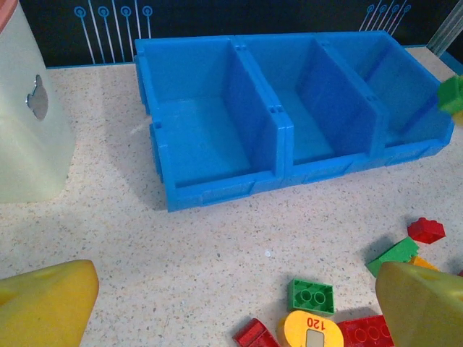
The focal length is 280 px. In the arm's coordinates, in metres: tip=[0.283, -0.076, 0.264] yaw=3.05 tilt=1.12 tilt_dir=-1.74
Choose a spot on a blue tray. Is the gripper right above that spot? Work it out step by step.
Blue tray: at (256, 113)
Where the gripper would land: below the picture
Gap right in the picture: about 0.053 m
Gap up in the picture: about 0.270 m
Picture right, in the arm's axes = (cos(yaw), sin(yaw)) = (cos(3.05), sin(3.05)) = (-0.996, 0.091)
Picture up, in the arm's axes = (-sin(yaw), cos(yaw)) = (-0.091, -0.996)
Move = gap right * picture right + gap up * picture up = 0.053 * (-0.996, 0.091) + 0.270 * (-0.091, -0.996) = (-0.077, -0.264) m
New position = tip + move = (0.283, -0.076) + (-0.077, -0.264) = (0.206, -0.340) m
Distance to move = sqrt((-0.077)^2 + (-0.264)^2) = 0.275 m
Lined up (within 0.02 m)? 0.275 >= 0.02, so no
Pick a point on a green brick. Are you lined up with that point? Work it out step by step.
Green brick: at (311, 296)
Where the gripper would land: below the picture
Gap right in the picture: about 0.125 m
Gap up in the picture: about 0.052 m
Picture right, in the arm's axes = (cos(yaw), sin(yaw)) = (cos(3.05), sin(3.05)) = (-0.996, 0.091)
Picture up, in the arm's axes = (-sin(yaw), cos(yaw)) = (-0.091, -0.996)
Move = gap right * picture right + gap up * picture up = 0.125 * (-0.996, 0.091) + 0.052 * (-0.091, -0.996) = (-0.129, -0.040) m
New position = tip + move = (0.283, -0.076) + (-0.129, -0.040) = (0.154, -0.116) m
Distance to move = sqrt((-0.129)^2 + (-0.040)^2) = 0.135 m
Lined up (within 0.02 m)? 0.135 >= 0.02, so no
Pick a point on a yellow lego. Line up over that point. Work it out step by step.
Yellow lego: at (302, 329)
Where the gripper would land: below the picture
Gap right in the picture: about 0.106 m
Gap up in the picture: about 0.017 m
Picture right, in the arm's axes = (cos(yaw), sin(yaw)) = (cos(3.05), sin(3.05)) = (-0.996, 0.091)
Picture up, in the arm's axes = (-sin(yaw), cos(yaw)) = (-0.091, -0.996)
Move = gap right * picture right + gap up * picture up = 0.106 * (-0.996, 0.091) + 0.017 * (-0.091, -0.996) = (-0.107, -0.007) m
New position = tip + move = (0.283, -0.076) + (-0.107, -0.007) = (0.176, -0.083) m
Distance to move = sqrt((-0.107)^2 + (-0.007)^2) = 0.107 m
Lined up before moving (within 0.02 m)? 0.107 >= 0.02, so no
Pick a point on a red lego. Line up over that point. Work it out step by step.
Red lego: at (423, 230)
Where the gripper would land: below the picture
Gap right in the picture: about 0.296 m
Gap up in the picture: about 0.143 m
Picture right, in the arm's axes = (cos(yaw), sin(yaw)) = (cos(3.05), sin(3.05)) = (-0.996, 0.091)
Picture up, in the arm's axes = (-sin(yaw), cos(yaw)) = (-0.091, -0.996)
Move = gap right * picture right + gap up * picture up = 0.296 * (-0.996, 0.091) + 0.143 * (-0.091, -0.996) = (-0.308, -0.115) m
New position = tip + move = (0.283, -0.076) + (-0.308, -0.115) = (-0.025, -0.191) m
Distance to move = sqrt((-0.308)^2 + (-0.115)^2) = 0.329 m
Lined up before moving (within 0.02 m)? 0.329 >= 0.02, so no
